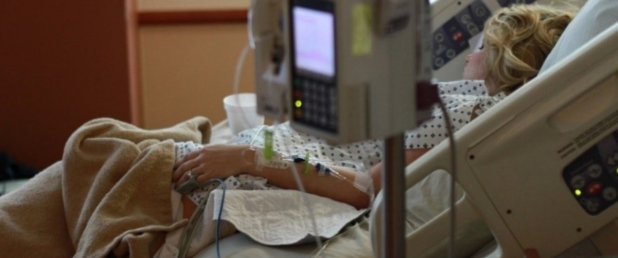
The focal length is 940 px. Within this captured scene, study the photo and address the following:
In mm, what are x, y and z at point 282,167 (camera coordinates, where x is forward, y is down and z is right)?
(2268, 92, -63)

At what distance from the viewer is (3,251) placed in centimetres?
222

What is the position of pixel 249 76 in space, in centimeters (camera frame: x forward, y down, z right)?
(445, -25, -28)

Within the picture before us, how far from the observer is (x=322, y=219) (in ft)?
7.07

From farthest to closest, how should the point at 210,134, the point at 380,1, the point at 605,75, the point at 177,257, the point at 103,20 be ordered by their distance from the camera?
the point at 103,20 > the point at 210,134 > the point at 177,257 > the point at 605,75 > the point at 380,1

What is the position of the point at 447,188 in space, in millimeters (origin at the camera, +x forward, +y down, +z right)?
(2133, 135, 313)

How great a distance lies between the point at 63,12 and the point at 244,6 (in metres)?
0.81

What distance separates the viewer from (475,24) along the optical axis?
2863 millimetres

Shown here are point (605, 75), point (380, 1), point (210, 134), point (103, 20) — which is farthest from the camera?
point (103, 20)

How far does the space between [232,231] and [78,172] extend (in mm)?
443

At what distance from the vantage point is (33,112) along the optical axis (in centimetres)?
413

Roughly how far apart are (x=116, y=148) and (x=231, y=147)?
28cm

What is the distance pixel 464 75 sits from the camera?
2.62 meters

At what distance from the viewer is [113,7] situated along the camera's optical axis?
157 inches

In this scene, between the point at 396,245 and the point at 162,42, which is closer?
the point at 396,245

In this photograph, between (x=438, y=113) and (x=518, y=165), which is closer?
(x=518, y=165)

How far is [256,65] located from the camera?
1.39 meters

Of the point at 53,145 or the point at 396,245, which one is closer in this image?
the point at 396,245

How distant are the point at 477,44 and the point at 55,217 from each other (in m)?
1.33

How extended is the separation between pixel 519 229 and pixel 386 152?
52cm

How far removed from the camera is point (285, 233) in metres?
2.11

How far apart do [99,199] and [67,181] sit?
0.11 meters

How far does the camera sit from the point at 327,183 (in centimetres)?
225
